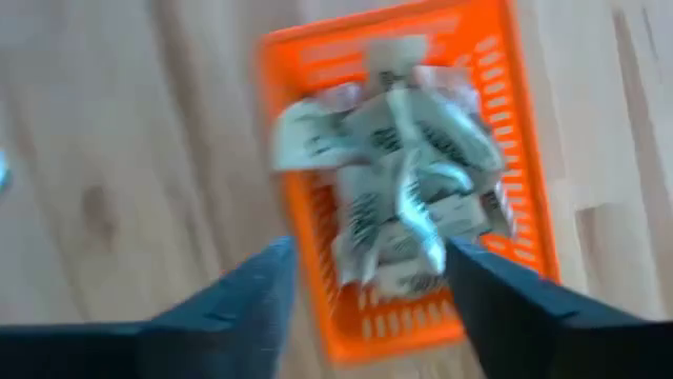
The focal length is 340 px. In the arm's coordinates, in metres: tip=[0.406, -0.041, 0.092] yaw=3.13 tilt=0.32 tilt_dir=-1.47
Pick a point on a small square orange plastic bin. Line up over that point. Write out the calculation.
Small square orange plastic bin: pixel (372, 327)
Where the gripper would land: (367, 225)
Error right in the image ≈ 0.003 m
Error up in the image ≈ -0.051 m
Image right, in the arm's axes = (cos(yaw), sin(yaw)) = (cos(3.13), sin(3.13)) = (-1.000, 0.012)
Image up, in the arm's axes = (-sin(yaw), cos(yaw)) = (-0.012, -1.000)
Move = error right · image right + error up · image up = 0.003 · (-1.000, 0.012) + (-0.051) · (-0.012, -1.000) = (-0.002, 0.051) m
New position = tip + move = (0.406, -0.041) + (-0.002, 0.051) = (0.404, 0.010) m
Length of the move = √((-0.002)² + 0.051²) = 0.051 m
Lined up to begin with (within 0.02 m)? 0.051 ≥ 0.02, so no
